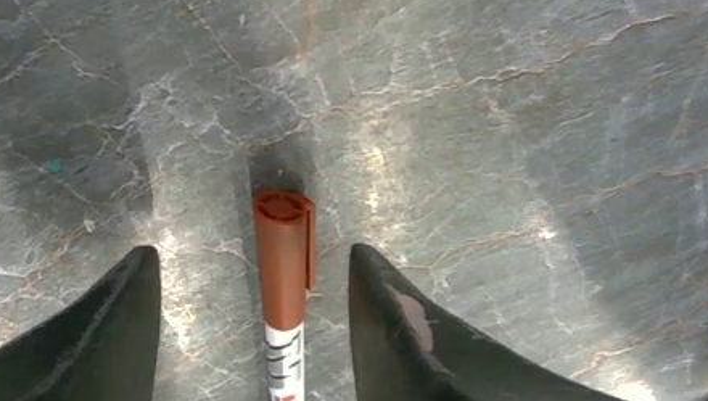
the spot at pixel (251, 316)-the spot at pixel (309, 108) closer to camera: the spot at pixel (309, 108)
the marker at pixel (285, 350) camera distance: 7.2 inches
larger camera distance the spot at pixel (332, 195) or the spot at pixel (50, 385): the spot at pixel (332, 195)
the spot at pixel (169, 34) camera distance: 4.7 inches
